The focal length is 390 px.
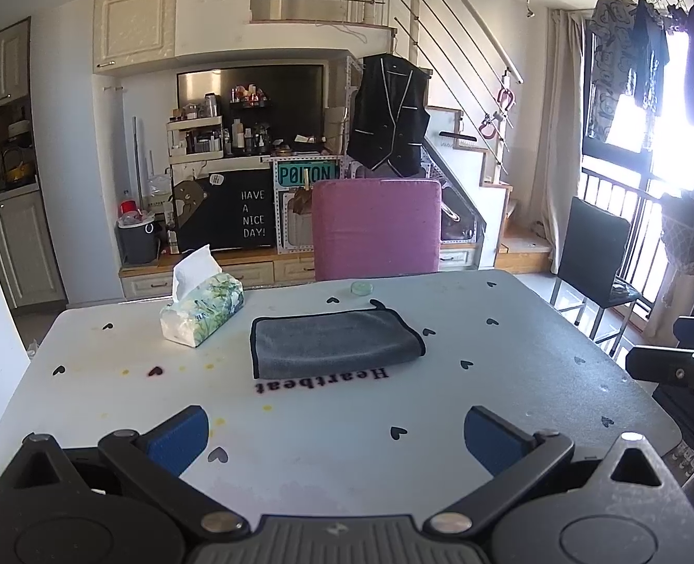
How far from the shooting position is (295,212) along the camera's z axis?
2228mm

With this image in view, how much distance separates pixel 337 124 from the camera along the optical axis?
7.147ft

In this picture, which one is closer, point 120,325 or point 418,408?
point 418,408

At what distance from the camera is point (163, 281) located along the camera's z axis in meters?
2.188

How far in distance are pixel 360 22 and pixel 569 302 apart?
216.3 centimetres

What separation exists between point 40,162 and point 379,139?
199.1cm

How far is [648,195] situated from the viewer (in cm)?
207.7

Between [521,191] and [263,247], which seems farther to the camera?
[521,191]

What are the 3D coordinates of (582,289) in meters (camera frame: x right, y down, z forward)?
(1.232, 0.013, 1.766)

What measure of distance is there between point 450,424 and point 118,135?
248.6 cm

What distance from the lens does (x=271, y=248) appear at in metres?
2.363

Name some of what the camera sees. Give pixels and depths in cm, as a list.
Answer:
- black chair (594, 257): 165.3 cm
- grey towel (334, 341): 69.6 cm
- white table (519, 356): 68.6 cm
- small round green lid (362, 287): 90.0 cm
- pink chair (376, 229): 212.8 cm
- tissue box (202, 313): 67.4 cm

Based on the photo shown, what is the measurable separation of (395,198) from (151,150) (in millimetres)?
1630

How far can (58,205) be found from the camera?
1.796 m

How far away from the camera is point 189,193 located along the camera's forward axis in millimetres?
2111

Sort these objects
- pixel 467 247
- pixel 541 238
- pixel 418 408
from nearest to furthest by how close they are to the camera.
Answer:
pixel 418 408 → pixel 467 247 → pixel 541 238

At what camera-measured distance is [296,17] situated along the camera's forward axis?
6.980 feet

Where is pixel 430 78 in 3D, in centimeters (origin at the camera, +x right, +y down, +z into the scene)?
(48.7, -119.7, 200.5)
